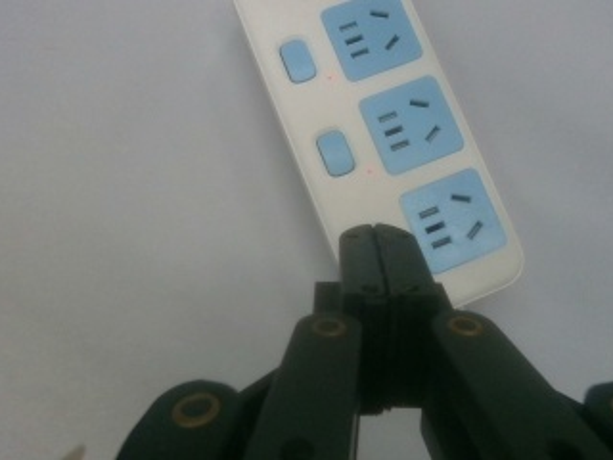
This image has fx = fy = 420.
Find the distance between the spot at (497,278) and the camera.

15.6 cm

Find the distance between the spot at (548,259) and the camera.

18.6 cm

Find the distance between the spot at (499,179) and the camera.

19.0 cm

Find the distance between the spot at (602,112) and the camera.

19.2 cm

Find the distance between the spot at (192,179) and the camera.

19.6 cm

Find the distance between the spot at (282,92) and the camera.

16.9 cm

